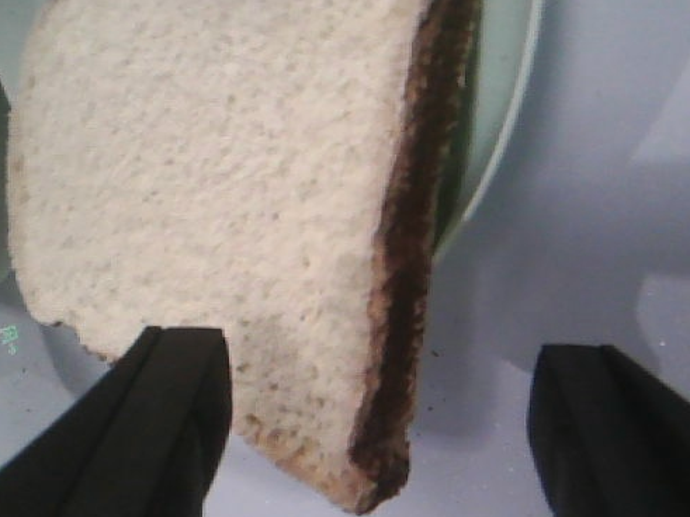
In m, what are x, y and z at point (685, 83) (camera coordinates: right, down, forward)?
(0.056, -0.029, 0.111)

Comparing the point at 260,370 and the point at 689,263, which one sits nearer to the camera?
the point at 689,263

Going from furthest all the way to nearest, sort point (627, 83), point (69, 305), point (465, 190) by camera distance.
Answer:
point (69, 305) → point (465, 190) → point (627, 83)

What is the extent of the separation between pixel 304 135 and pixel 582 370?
0.067 meters

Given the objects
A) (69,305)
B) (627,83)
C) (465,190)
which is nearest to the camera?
(627,83)

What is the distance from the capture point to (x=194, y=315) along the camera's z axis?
15.8 cm

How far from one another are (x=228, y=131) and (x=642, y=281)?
89mm

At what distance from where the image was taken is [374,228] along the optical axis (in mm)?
126

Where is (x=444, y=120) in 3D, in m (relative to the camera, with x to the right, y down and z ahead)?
(0.018, -0.025, 0.124)

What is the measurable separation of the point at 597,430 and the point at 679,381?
0.052 meters

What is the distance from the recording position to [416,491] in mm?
188

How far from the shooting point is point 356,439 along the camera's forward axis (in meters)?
0.133

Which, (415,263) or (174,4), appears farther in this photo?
(174,4)

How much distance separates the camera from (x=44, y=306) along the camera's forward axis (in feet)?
0.639

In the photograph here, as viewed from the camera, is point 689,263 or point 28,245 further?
point 28,245

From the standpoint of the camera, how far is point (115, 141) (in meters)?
0.171

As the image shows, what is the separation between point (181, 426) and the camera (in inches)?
3.49

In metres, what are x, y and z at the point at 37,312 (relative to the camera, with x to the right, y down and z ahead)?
(-0.085, 0.015, 0.197)

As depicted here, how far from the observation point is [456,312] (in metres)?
0.158

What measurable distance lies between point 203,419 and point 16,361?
25.8 cm

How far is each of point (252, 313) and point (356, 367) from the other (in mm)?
28

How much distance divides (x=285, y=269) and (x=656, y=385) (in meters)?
0.074

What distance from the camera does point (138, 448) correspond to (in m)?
0.084
